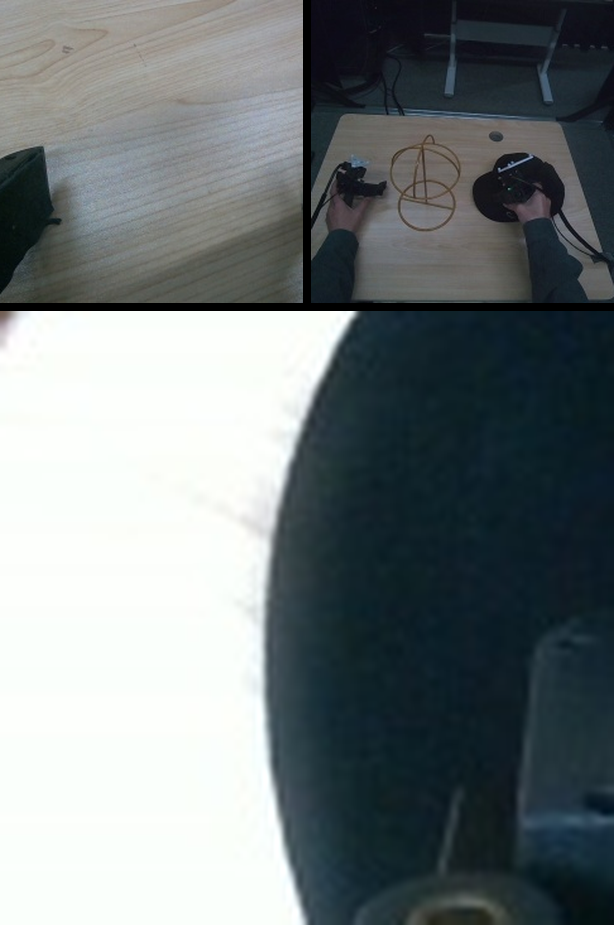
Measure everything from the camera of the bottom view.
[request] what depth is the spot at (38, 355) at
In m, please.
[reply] Approximately 0.182 meters.
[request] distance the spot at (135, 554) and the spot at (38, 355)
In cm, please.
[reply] Approximately 3.1 centimeters.
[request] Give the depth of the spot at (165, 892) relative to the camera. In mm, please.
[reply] Approximately 160 millimeters.
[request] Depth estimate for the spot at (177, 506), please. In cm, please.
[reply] Approximately 17.1 centimeters.
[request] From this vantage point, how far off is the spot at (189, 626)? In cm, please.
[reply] Approximately 16.7 centimeters.
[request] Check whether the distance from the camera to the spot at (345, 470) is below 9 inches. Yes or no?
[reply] Yes.
